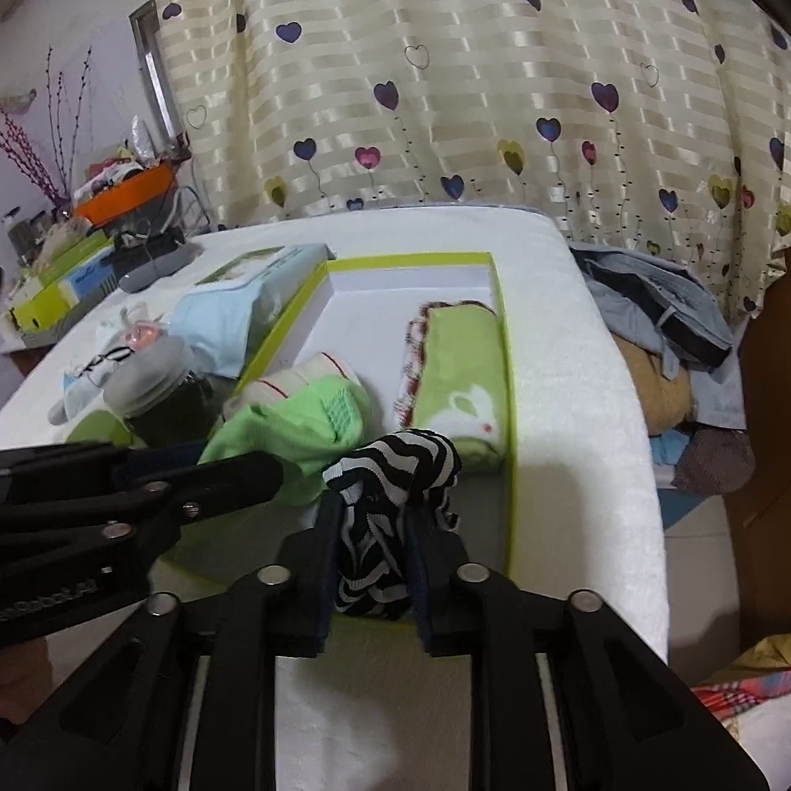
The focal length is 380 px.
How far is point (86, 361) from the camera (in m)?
0.39
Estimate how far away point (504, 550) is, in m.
0.13
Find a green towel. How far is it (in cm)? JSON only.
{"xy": [460, 399], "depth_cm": 16.6}
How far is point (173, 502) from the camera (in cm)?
9.8
